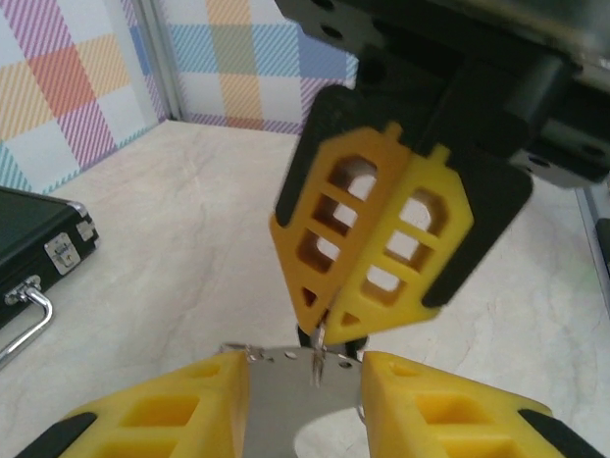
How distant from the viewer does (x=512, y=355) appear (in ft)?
1.032

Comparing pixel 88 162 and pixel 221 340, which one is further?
pixel 88 162

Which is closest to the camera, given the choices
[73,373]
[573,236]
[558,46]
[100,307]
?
[558,46]

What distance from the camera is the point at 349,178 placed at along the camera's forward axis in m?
0.105

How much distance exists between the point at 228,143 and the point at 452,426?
65.0 centimetres

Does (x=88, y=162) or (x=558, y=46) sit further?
(x=88, y=162)

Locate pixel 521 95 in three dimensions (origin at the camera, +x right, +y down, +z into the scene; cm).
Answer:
(4.2, -2.6, 7.4)

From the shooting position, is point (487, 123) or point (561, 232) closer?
point (487, 123)

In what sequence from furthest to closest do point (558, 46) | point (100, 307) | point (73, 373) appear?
point (100, 307) → point (73, 373) → point (558, 46)

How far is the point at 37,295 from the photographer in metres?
0.365

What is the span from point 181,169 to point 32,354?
33.7 centimetres

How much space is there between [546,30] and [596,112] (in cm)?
3.4

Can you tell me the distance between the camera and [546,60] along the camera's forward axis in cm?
7.3

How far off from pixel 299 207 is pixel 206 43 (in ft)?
2.446

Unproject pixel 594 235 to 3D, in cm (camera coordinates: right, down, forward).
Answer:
(32.2, 0.8, 42.7)

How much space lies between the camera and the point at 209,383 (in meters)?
0.074

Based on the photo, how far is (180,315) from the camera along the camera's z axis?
0.369m

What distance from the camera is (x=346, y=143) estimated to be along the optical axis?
8.9cm

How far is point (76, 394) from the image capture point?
12.14 inches

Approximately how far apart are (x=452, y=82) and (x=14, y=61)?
66.5cm

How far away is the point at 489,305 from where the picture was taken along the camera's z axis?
0.358 metres

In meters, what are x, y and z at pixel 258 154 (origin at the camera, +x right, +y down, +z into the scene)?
(-0.076, -0.122, 0.628)

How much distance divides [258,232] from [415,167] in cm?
38.8
